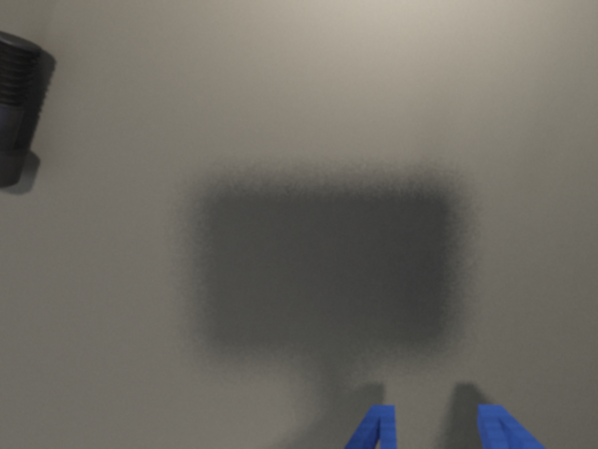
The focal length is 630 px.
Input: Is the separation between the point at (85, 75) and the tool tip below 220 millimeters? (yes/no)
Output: yes
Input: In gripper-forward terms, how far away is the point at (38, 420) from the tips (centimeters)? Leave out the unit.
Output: 2.3
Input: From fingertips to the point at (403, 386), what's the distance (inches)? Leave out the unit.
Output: 1.1
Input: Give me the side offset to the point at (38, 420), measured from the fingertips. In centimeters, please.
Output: 9.5 to the left
